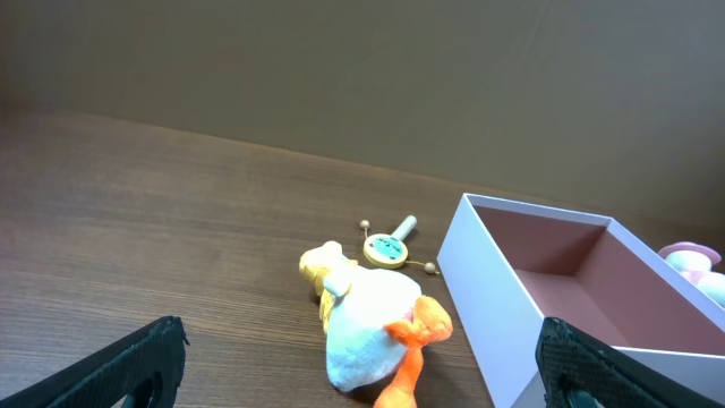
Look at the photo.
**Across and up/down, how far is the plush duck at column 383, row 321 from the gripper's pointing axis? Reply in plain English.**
Move 1.3 centimeters to the right and 10.0 centimeters down.

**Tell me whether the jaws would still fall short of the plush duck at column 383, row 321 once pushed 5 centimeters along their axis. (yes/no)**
Yes

